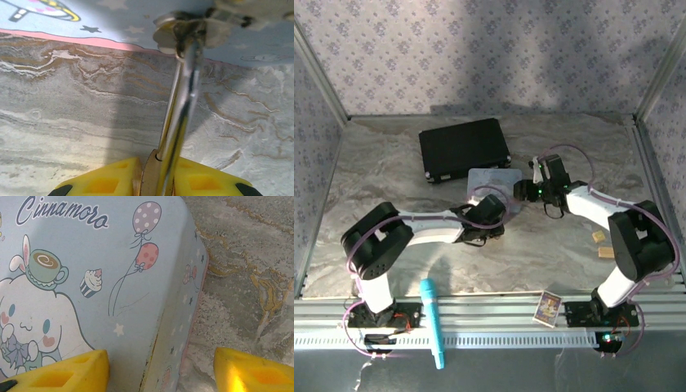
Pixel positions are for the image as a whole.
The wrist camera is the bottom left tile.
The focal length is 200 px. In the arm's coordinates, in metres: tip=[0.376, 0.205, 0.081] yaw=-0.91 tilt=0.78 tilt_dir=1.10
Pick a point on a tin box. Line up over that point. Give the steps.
Tin box: pixel (98, 261)
Where the gripper would land: (162, 358)
Offset right in the picture ≈ -0.030 m
Offset up in the picture ≈ 0.048 m
Picture right, in the arm's axes = (cos(yaw), sin(yaw)) = (cos(-0.91), sin(-0.91)) = (0.614, -0.790)
Picture up, in the arm's axes = (-sin(yaw), cos(yaw)) = (0.790, 0.614)
Move = offset right × picture right + offset up × picture up = -0.030 × (0.614, -0.790) + 0.048 × (0.790, 0.614) = (0.020, 0.053) m
Target = tip + move = (0.376, 0.205) + (0.020, 0.053) = (0.396, 0.258) m
Length of the move = √(0.020² + 0.053²) = 0.057 m
Lined up already (within 0.02 m)? 0.057 ≥ 0.02, so no
